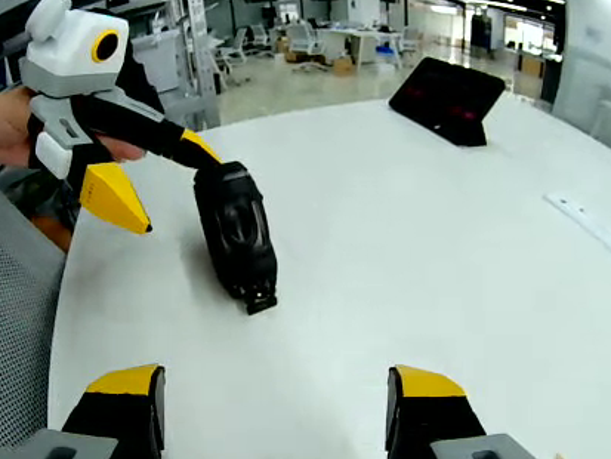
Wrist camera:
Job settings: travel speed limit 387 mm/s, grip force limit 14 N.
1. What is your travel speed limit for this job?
Your travel speed limit is 387 mm/s.
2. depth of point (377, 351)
Around 19.9 centimetres.
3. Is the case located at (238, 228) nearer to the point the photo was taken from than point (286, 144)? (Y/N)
Y.
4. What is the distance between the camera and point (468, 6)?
Around 450.2 centimetres.
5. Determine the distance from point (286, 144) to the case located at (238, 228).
Around 29.2 centimetres.
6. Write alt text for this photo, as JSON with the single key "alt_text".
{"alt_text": "A wrist-camera view of a white table in an office, with a black object near a hand-held black, white and yellow device, and a dark tablet-like object standing at the back."}
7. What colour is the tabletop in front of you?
The tabletop is white.
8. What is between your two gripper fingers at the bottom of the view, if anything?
Nothing, just empty space above the table.
